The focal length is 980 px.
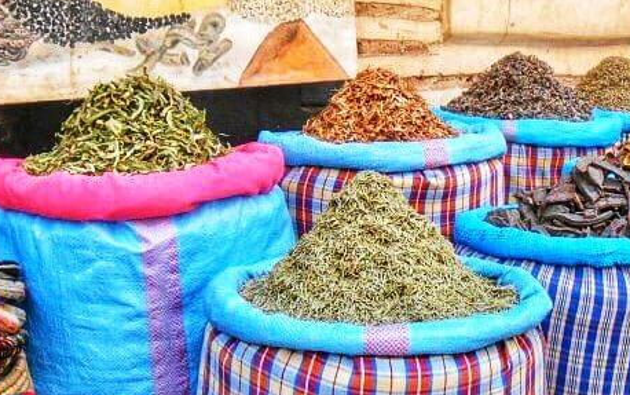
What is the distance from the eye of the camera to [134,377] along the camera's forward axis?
2.01 meters

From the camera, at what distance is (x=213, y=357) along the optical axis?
1716mm

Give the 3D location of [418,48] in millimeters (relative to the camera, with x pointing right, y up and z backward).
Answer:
(391, 557, -3672)

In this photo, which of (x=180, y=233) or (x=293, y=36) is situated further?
(x=293, y=36)

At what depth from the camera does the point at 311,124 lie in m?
2.65

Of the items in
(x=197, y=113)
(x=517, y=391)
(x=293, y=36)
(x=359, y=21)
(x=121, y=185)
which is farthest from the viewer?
(x=359, y=21)

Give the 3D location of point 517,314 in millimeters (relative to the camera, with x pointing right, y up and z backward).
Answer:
(339, -195, -1603)

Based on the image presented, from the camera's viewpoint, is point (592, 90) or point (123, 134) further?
point (592, 90)

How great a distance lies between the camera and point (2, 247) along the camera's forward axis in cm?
209

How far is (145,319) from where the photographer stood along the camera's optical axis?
199 centimetres

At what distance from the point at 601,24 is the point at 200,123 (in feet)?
8.99

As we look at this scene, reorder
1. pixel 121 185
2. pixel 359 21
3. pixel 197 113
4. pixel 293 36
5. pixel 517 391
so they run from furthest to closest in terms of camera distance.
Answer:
pixel 359 21, pixel 293 36, pixel 197 113, pixel 121 185, pixel 517 391

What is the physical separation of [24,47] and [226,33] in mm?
588

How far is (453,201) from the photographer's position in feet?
8.03

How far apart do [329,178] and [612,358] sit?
0.86m

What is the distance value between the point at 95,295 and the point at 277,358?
1.73 feet

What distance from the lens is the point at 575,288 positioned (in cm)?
195

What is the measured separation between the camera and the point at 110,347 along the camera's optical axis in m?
1.99

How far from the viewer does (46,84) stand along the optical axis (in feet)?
7.85

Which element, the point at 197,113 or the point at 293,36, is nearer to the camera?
the point at 197,113

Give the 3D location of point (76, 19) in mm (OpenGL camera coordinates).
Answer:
(-561, 419, -2416)

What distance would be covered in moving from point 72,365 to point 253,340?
56cm

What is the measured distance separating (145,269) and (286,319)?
0.46 m
